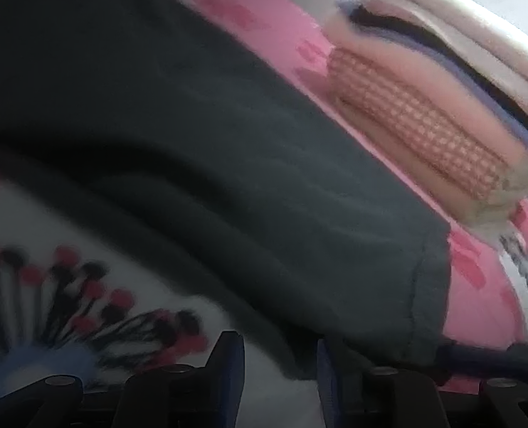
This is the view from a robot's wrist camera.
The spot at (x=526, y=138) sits 48.8 centimetres from the camera.
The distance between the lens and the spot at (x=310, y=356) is 21.5 centimetres.
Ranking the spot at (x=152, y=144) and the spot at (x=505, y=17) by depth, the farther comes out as the spot at (x=505, y=17).
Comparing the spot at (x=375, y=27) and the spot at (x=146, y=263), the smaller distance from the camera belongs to the spot at (x=146, y=263).
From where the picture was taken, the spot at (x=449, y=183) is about 56.7 centimetres away.
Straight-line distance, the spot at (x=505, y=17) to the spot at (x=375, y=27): 110.6 centimetres.
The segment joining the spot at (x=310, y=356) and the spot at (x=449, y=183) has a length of 40.9 centimetres.
